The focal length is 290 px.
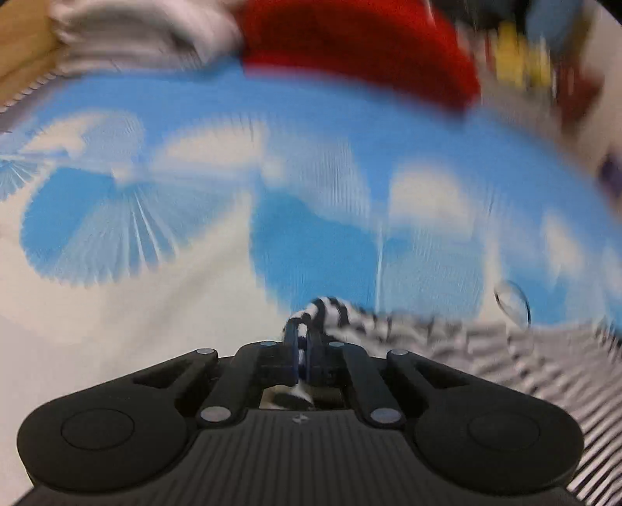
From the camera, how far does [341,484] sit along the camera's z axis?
0.129ft

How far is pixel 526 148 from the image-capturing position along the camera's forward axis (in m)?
0.64

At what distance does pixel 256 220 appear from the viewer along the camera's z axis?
26.6cm

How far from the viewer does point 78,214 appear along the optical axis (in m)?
0.23

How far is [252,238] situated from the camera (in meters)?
0.25

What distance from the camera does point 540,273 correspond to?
1.007 feet

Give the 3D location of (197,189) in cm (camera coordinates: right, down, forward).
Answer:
(-11.0, -7.3, 27.9)

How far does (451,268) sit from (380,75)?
1.643 feet

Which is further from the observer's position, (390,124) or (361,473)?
(390,124)

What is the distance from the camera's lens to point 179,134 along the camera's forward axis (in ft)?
1.12

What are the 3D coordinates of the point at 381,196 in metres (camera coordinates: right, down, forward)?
(0.092, -0.075, 0.326)

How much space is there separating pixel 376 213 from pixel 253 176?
14.1 centimetres

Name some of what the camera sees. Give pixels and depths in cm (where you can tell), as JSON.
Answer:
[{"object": "black-and-white striped garment", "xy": [485, 350]}, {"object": "blue-and-white patterned cover", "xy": [311, 241], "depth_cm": 26.2}]

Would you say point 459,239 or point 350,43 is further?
point 350,43

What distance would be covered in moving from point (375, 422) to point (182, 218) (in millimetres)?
247

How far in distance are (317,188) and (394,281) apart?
0.13m

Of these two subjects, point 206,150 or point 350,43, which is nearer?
point 206,150

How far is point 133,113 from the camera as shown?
367mm
